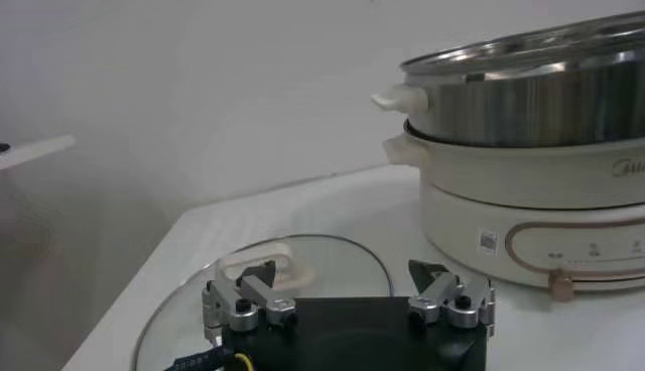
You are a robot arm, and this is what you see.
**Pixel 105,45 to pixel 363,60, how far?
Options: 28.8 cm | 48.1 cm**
48.1 cm

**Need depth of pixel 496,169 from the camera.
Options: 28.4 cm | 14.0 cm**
28.4 cm

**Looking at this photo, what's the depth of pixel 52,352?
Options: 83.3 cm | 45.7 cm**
83.3 cm

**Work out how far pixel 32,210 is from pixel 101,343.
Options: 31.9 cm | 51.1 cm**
51.1 cm

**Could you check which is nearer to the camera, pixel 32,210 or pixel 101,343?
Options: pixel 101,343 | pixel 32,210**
pixel 101,343

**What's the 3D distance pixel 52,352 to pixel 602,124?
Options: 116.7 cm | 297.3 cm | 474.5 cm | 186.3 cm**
116.7 cm

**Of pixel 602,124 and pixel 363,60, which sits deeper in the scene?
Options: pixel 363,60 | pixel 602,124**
pixel 363,60

